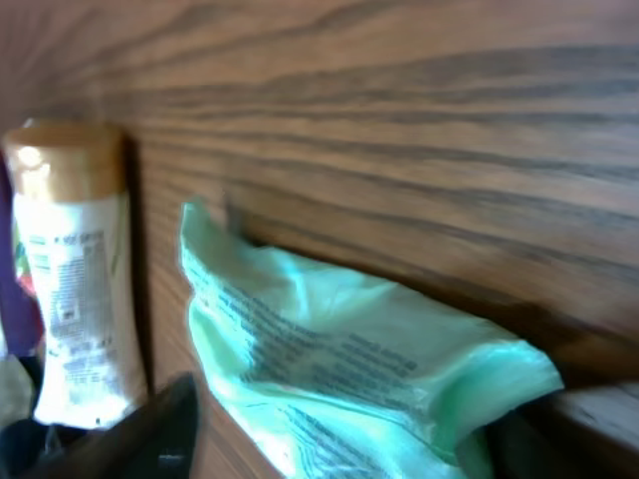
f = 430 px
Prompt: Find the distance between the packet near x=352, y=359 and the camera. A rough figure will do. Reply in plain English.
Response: The packet near x=352, y=359 sits about 10 cm away.

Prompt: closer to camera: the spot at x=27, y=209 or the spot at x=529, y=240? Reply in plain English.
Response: The spot at x=529, y=240, by the look of it.

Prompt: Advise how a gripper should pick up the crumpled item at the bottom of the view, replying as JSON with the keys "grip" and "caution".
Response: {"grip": "pinch a raised fold gently", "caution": "it is thin and flexible, so avoid tearing it or squeezing hard"}

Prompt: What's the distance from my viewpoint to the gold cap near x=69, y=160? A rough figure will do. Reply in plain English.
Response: Roughly 19 cm from the viewpoint.

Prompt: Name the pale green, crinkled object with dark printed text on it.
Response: a plastic packet or wrapper

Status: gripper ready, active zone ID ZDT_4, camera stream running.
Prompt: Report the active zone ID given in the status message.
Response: ZDT_4

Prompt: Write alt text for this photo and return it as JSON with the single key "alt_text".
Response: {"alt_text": "Blurry close-up of a crinkled pale green packet and a white container with a gold cap on a dark wood-grain surface."}

